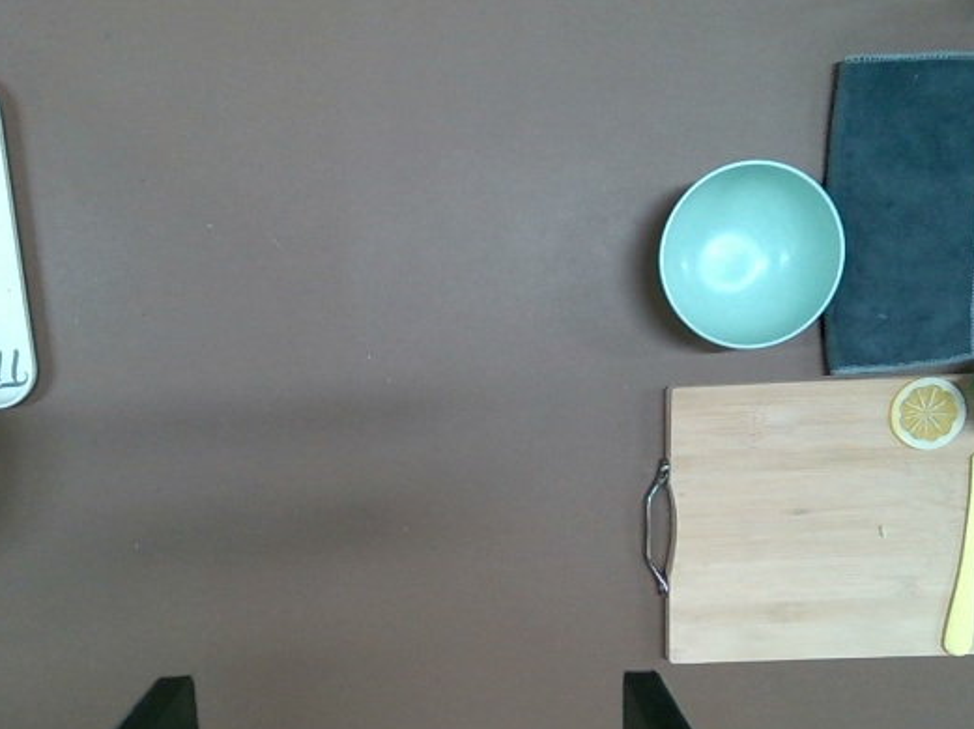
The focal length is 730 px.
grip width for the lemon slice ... 2.3 inches
